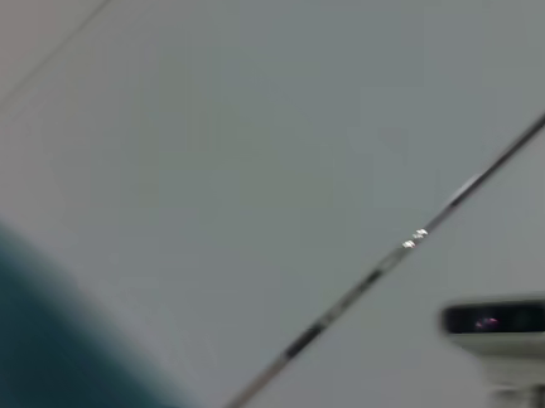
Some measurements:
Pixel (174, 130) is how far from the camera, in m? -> 0.742 meters.
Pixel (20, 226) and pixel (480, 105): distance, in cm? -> 45.2 centimeters.
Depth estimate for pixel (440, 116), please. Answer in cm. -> 69.8 centimeters.
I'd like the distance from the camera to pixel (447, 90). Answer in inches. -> 27.6 inches.
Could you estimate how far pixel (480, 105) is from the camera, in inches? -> 27.3 inches.
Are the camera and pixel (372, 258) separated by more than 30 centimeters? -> Yes.
